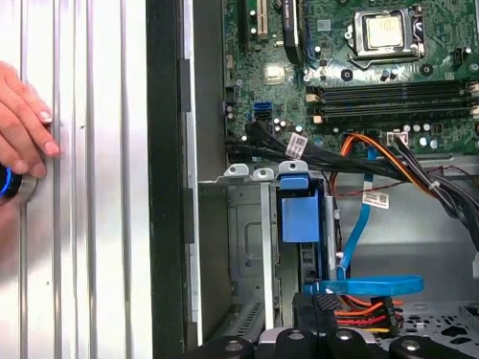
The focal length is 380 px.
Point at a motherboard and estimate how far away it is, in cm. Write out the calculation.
Pixel: (350, 30)
Opposite edges: (224, 42), (477, 42)
Apparent size = 477 - 224 = 253 px
True size ≈ 24.6 cm
Distance = focal length * true size / apparent size = 380 * 24.6 / 253 = 36.9 cm
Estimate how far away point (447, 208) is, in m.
0.296
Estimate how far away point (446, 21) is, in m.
0.362
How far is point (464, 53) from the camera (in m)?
0.355
